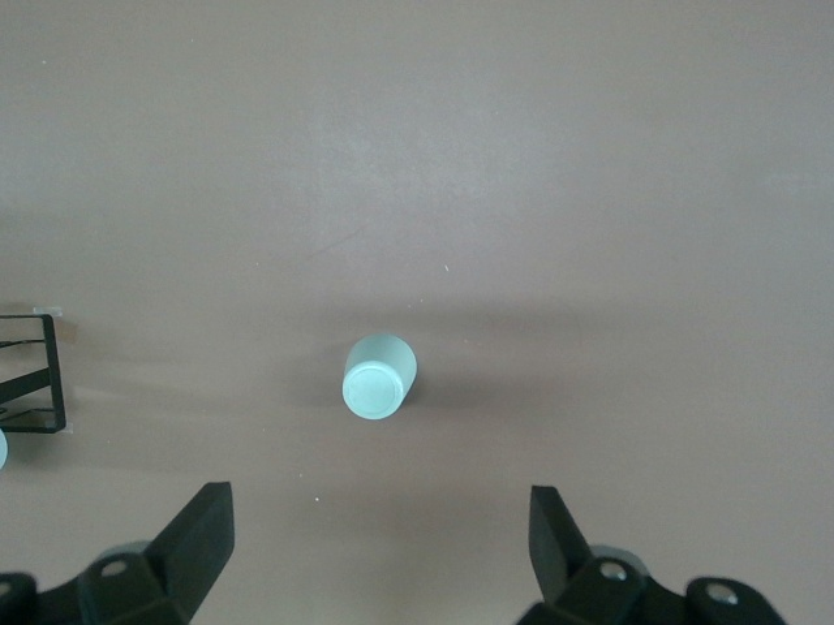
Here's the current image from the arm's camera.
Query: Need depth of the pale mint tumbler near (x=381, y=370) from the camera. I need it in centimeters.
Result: 45.6 centimeters
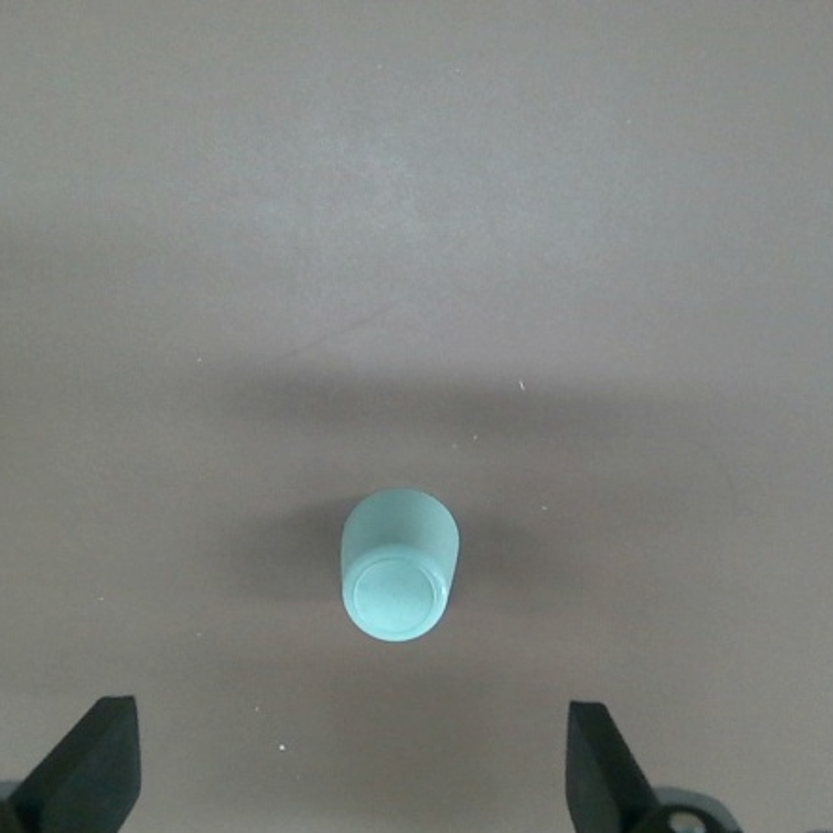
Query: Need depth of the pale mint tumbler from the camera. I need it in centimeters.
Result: 40.3 centimeters
